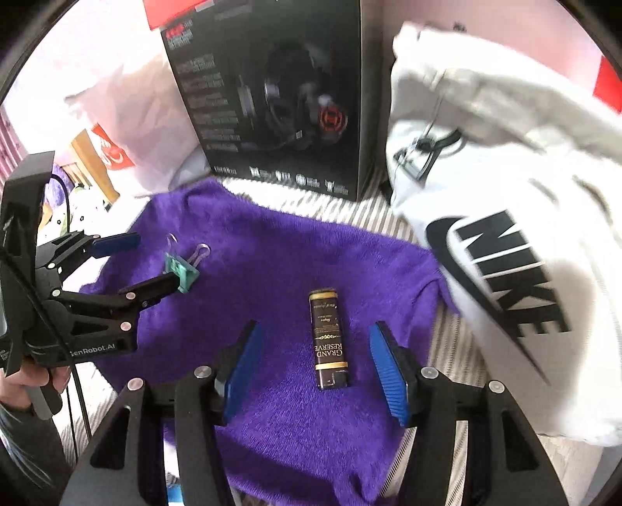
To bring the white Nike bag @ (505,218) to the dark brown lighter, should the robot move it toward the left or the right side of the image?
left
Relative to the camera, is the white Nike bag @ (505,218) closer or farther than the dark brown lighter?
closer
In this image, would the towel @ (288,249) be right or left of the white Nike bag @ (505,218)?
left
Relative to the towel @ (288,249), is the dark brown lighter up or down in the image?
down
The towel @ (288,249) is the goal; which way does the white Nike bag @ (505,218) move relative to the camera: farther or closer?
farther
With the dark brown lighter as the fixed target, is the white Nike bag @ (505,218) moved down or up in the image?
down
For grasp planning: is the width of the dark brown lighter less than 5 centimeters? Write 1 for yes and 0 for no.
1
